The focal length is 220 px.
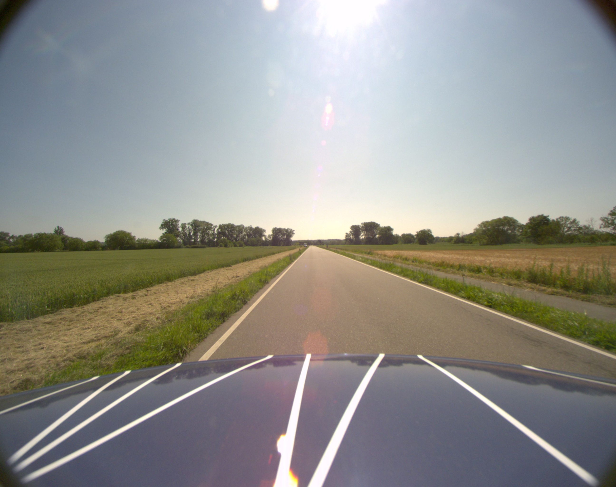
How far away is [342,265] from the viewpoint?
16510mm

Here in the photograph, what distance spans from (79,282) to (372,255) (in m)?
28.0

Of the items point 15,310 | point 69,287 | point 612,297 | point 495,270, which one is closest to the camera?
point 15,310

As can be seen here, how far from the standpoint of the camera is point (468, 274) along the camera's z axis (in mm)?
12637

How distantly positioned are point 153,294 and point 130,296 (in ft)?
3.11

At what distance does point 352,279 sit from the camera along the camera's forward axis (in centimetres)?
1003

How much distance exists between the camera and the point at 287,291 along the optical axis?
7706 mm

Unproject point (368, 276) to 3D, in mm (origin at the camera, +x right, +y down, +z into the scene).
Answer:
(3071, 1554, 11111)

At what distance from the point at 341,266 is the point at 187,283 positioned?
10065 millimetres

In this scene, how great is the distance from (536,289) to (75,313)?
1676cm

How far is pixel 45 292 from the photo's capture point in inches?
309

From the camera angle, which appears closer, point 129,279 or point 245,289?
point 245,289

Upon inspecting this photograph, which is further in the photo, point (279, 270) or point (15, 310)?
point (279, 270)

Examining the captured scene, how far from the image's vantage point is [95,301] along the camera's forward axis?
8450 millimetres

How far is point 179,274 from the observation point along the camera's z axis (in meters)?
13.8

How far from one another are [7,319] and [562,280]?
18.0 m

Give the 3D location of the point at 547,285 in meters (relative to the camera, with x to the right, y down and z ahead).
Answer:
(9.36, 1.54, 8.51)

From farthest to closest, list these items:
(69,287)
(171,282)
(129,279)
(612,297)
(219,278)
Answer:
(219,278), (171,282), (129,279), (69,287), (612,297)

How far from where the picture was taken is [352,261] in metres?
20.8

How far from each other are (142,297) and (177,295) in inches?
55.2

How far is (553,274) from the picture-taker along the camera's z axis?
9505mm

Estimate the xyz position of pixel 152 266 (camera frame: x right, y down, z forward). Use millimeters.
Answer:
(-14250, 1893, 19729)

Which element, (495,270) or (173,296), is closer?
(173,296)
